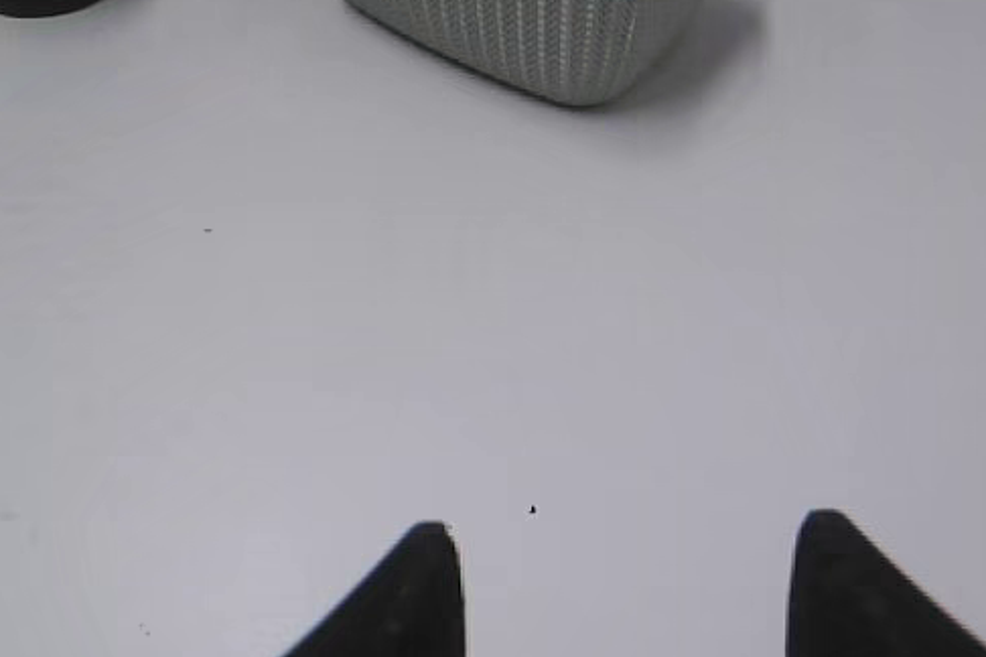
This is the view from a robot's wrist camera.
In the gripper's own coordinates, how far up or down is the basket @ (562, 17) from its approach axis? 0.039 meters up
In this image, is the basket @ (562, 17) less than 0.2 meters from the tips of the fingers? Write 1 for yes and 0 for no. 0
